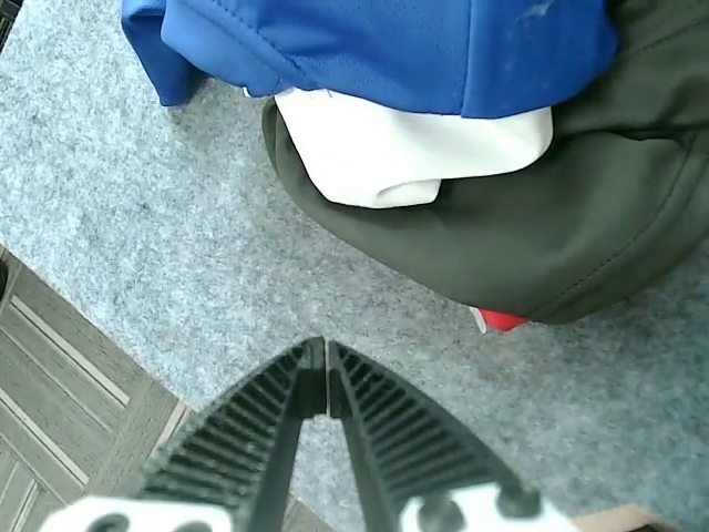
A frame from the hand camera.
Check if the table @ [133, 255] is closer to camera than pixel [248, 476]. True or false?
False.
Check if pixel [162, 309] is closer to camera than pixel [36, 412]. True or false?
True.
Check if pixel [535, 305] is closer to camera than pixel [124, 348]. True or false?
True.
